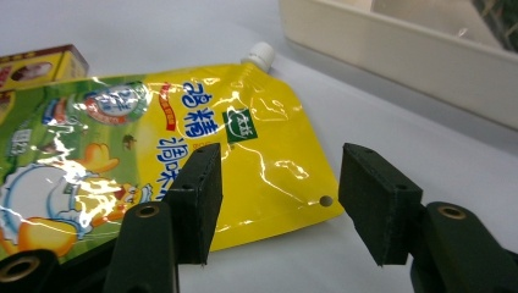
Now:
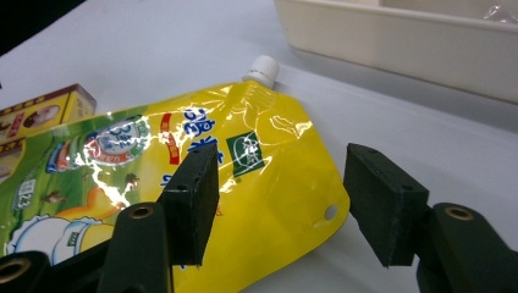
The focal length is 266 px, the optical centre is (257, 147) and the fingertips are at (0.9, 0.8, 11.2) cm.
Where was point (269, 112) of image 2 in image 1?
[263, 93]
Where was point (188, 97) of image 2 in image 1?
[187, 71]
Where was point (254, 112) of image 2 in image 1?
[250, 92]
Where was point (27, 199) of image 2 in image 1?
[22, 147]
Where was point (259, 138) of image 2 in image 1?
[252, 114]
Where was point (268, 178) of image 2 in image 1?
[260, 149]
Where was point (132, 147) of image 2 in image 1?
[131, 111]
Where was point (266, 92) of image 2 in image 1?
[262, 75]
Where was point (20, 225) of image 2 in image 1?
[14, 170]
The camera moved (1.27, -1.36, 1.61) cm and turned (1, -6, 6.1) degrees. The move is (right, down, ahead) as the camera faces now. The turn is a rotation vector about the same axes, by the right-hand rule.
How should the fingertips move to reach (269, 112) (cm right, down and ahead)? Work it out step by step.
Same point in image 1: (263, 93)
Lens distortion: small
With the camera's turn undone = (263, 93) rotated by (-1, 6, -6.1) degrees = (285, 96)
Parallax in x = 285 - 269 = 16 px
Pixels from centre = 285 - 257 = 28 px
Depth = (focal length × move right - pixels from centre × move ahead) / parallax = (266 × 1.27 - 28 × 1.61) / 16 = (337.82 - 45.08) / 16 = 292.74 / 16 = 18.3 cm
Right of the camera = (x - centre x) × depth / focal length = (269 - 257) × 18.3 / 266 = 0.8 cm
Down from the camera = (y - centre y) × depth / focal length = (112 - 147) × 18.3 / 266 = -2.4 cm
From the fingertips = (right, down, depth) - fingertips = (0.8, -2.4, 18.3) - (0.9, 0.8, 11.2) = (-0.1, -3.2, 7.1) cm
Between the fingers? no
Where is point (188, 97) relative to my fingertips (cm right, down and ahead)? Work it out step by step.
Same point in image 1: (187, 71)
Lens distortion: small
With the camera's turn undone = (187, 71) rotated by (-1, 6, -6.1) degrees = (209, 84)
Parallax in x = 209 - 188 = 21 px
Pixels from centre = 209 - 257 = -48 px
Depth = (focal length × move right - pixels from centre × move ahead) / parallax = (266 × 1.27 - (-48) × 1.61) / 21 = (337.82 - (-77.28)) / 21 = 415.1 / 21 = 19.8 cm
Right of the camera = (x - centre x) × depth / focal length = (188 - 257) × 19.8 / 266 = -5.1 cm
Down from the camera = (y - centre y) × depth / focal length = (97 - 147) × 19.8 / 266 = -3.7 cm
From the fingertips = (right, down, depth) - fingertips = (-5.1, -3.7, 19.8) - (0.9, 0.8, 11.2) = (-6.0, -4.5, 8.6) cm
Between the fingers? no
